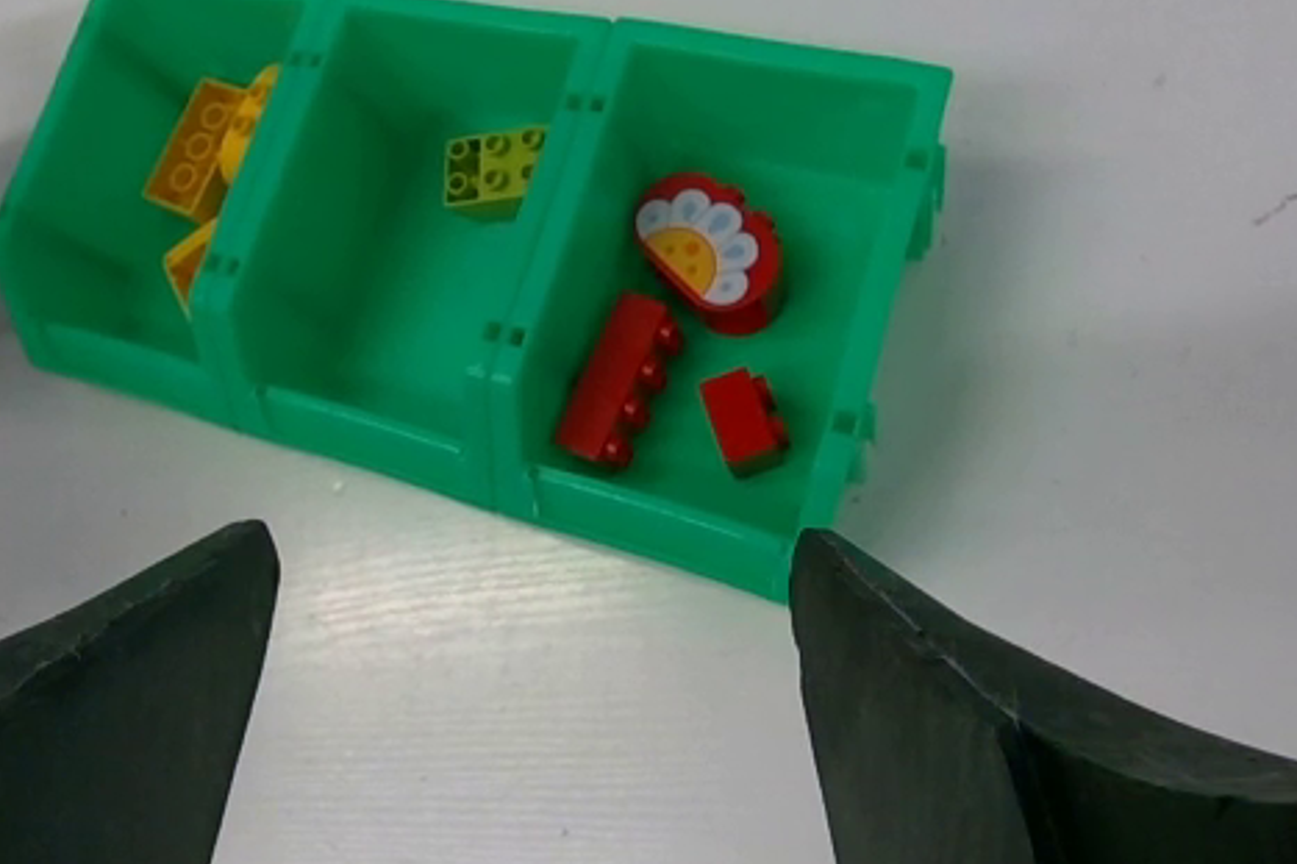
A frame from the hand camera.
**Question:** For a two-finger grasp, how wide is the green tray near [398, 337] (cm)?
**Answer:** 17.8 cm

